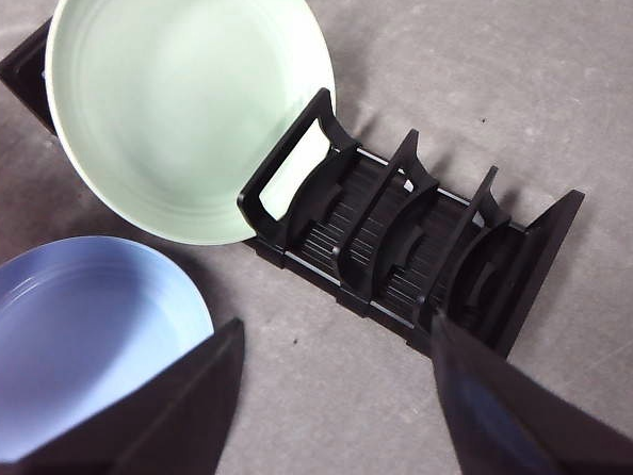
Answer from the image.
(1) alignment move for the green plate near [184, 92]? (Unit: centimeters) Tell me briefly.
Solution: That's 10.2 centimeters left and 3.4 centimeters up.
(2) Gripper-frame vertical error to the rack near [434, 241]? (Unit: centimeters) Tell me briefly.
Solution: The gripper should go 7.3 centimeters down.
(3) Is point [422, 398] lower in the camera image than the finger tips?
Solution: Yep.
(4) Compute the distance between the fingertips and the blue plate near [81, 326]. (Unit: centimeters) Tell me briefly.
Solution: 28.4 centimeters, roughly.
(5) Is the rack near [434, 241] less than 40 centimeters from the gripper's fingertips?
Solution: Yep.
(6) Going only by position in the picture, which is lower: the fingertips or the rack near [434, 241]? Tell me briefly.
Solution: The fingertips are lower in the picture.
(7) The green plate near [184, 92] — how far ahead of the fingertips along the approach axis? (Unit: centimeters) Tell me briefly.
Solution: 23.0 centimeters.
